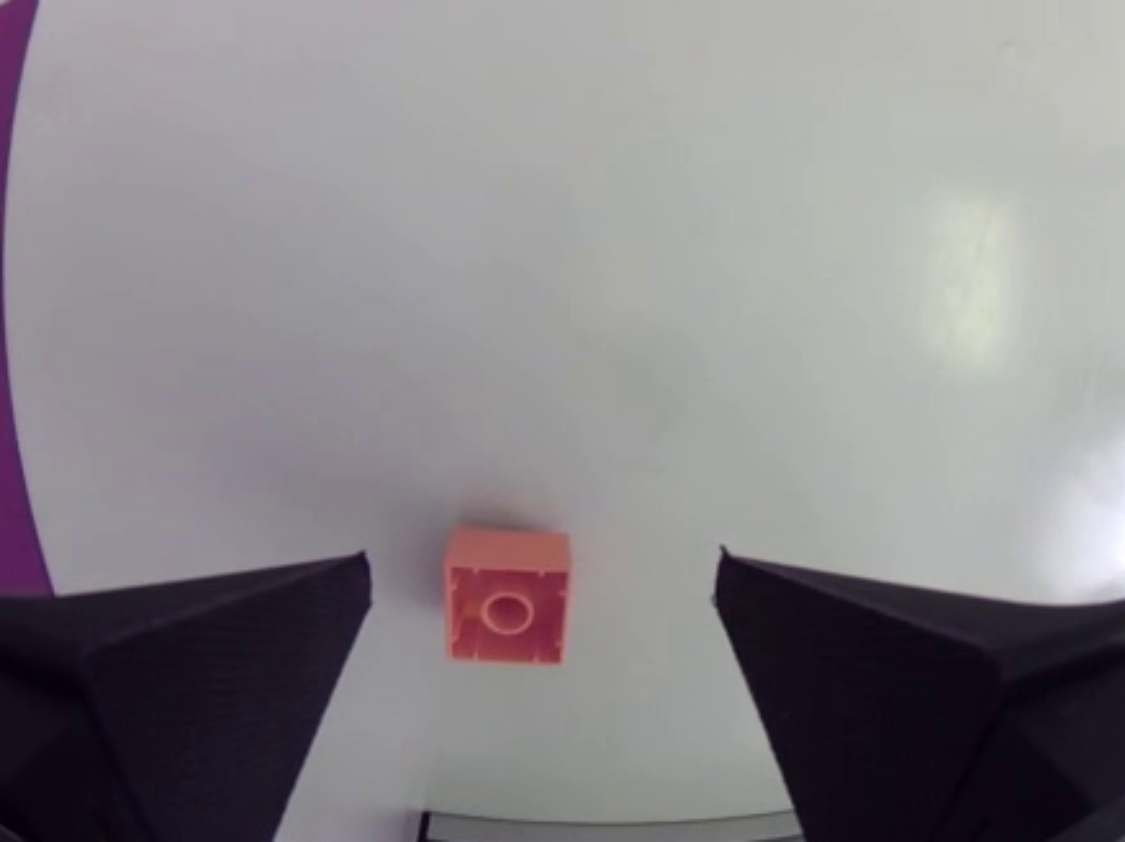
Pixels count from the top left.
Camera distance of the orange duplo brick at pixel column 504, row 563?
Close to 14.1 centimetres.

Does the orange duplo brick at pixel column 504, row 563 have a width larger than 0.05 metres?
no

